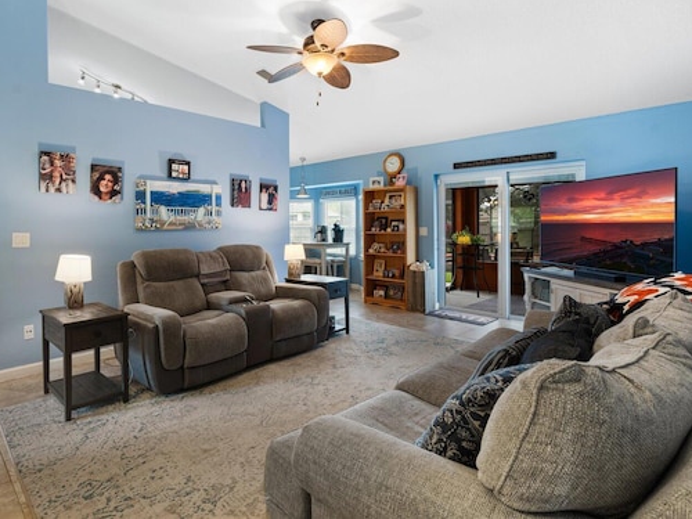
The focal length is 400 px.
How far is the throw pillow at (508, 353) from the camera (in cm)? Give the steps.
Edge pixels: (469, 379), (547, 330)
Real size ≈ 33.1 cm
Apparent size = √((547 − 469)² + (379 − 330)²) = 92 px
Distance = focal length × real size ÷ apparent size = 400 × 33.1 ÷ 92 = 143.9 cm
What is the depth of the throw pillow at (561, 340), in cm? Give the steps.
Edge pixels: (522, 355), (592, 353)
Real size ≈ 24.0 cm
Apparent size = √((592 − 522)² + (355 − 353)²) = 70 px
Distance = focal length × real size ÷ apparent size = 400 × 24.0 ÷ 70 = 137.1 cm
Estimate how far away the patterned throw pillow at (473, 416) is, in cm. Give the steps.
Edge pixels: (518, 364), (460, 464)
Real size ≈ 31.1 cm
Apparent size = √((518 − 460)² + (464 − 364)²) = 116 px
Distance = focal length × real size ÷ apparent size = 400 × 31.1 ÷ 116 = 107.2 cm
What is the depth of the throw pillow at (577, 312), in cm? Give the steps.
Edge pixels: (553, 315), (613, 323)
Real size ≈ 26.6 cm
Apparent size = √((613 − 553)² + (323 − 315)²) = 61 px
Distance = focal length × real size ÷ apparent size = 400 × 26.6 ÷ 61 = 174.4 cm
